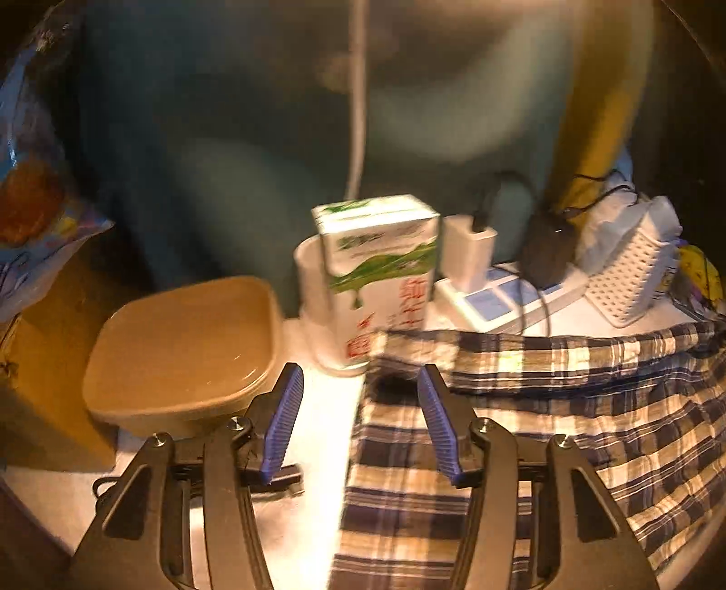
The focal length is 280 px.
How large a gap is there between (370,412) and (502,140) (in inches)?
10.93

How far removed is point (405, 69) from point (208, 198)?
22.3 cm

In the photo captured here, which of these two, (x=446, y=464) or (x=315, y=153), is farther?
(x=315, y=153)

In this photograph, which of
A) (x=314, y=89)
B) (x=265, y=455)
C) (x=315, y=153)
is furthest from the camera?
(x=315, y=153)

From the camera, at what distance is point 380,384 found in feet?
0.60

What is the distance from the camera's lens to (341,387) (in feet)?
0.61

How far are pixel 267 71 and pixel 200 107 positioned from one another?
7.1 cm

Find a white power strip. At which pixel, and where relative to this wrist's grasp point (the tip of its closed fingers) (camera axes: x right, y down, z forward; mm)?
(499, 295), offset (142, -38, 129)

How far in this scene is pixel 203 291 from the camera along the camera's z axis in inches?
8.23

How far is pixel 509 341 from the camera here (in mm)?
184

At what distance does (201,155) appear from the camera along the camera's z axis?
0.21m

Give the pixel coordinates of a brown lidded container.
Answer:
(186, 345)

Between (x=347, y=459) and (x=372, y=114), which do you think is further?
(x=372, y=114)

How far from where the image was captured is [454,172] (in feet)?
0.82

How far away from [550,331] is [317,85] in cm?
30.0

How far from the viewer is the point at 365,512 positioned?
0.381 ft

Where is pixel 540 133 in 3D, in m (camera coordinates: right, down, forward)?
(0.198, -0.182, 0.218)

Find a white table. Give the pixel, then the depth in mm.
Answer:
[313, 435], 157 mm

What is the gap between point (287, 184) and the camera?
0.25 metres

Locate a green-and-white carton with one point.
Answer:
[381,272]

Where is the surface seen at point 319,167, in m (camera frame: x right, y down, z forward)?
(-0.039, -0.122, 0.237)
